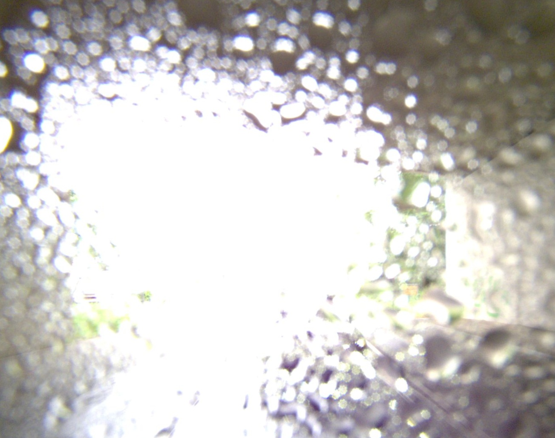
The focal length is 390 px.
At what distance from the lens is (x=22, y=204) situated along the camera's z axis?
956 centimetres

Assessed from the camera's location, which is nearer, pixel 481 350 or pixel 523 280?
pixel 481 350

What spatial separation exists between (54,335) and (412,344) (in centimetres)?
985

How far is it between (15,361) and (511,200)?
15.7 m

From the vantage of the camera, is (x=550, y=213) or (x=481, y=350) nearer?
(x=481, y=350)

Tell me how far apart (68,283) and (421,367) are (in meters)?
9.51

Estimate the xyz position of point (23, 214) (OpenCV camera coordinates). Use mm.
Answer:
(-5876, 11, 9480)

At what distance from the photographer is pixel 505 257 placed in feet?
45.6

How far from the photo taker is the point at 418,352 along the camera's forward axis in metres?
9.24

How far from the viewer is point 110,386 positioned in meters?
6.11

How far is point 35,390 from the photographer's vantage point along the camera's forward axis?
6.00 meters

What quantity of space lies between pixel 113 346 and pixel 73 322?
2.97 m

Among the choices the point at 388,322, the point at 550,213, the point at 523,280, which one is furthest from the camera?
the point at 388,322

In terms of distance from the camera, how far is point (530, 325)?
11.9 meters

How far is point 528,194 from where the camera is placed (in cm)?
1275

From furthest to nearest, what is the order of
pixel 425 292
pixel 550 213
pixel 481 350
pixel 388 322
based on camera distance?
pixel 425 292, pixel 388 322, pixel 550 213, pixel 481 350

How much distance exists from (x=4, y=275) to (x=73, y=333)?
4.65m

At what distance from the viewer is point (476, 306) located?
15921 millimetres

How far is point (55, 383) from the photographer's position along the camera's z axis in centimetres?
641

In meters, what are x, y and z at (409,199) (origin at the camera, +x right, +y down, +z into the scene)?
(10.79, -1.28, 31.59)

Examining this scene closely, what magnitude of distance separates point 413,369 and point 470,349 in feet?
10.1

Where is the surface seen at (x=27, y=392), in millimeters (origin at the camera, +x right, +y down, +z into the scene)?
(-3953, 2776, 5894)
